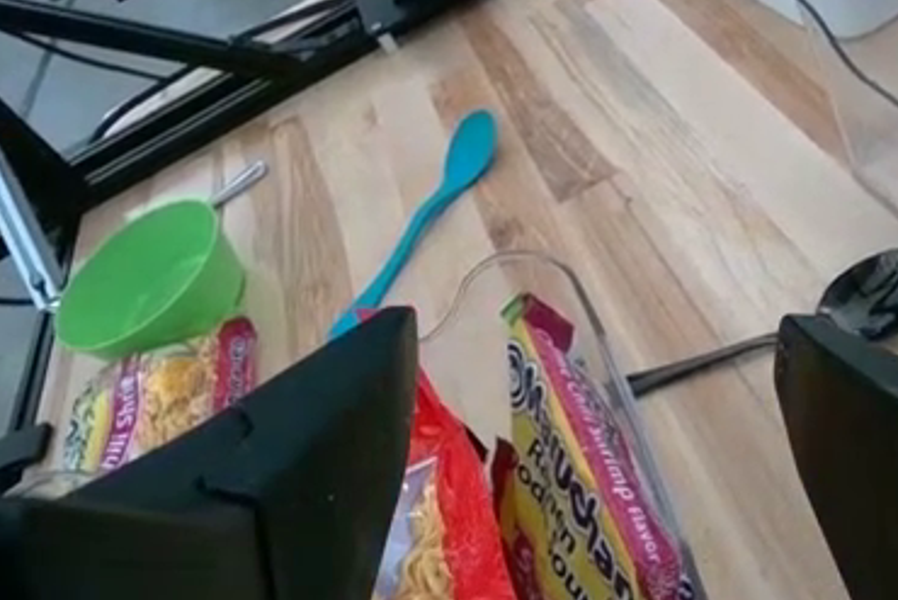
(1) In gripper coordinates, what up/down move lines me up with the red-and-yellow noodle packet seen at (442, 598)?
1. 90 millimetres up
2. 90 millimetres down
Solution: 2.
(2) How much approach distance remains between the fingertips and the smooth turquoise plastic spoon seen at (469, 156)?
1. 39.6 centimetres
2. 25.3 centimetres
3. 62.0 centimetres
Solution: 1.
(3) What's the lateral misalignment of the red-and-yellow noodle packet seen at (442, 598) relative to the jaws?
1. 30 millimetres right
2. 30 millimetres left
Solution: 2.
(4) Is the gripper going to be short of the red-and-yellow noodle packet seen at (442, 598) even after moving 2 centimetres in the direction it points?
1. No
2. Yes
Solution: 2.
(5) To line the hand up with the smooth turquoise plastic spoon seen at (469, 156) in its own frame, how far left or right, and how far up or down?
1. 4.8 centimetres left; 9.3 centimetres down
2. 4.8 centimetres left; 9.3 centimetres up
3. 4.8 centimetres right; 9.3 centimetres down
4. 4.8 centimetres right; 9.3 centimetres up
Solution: 1.
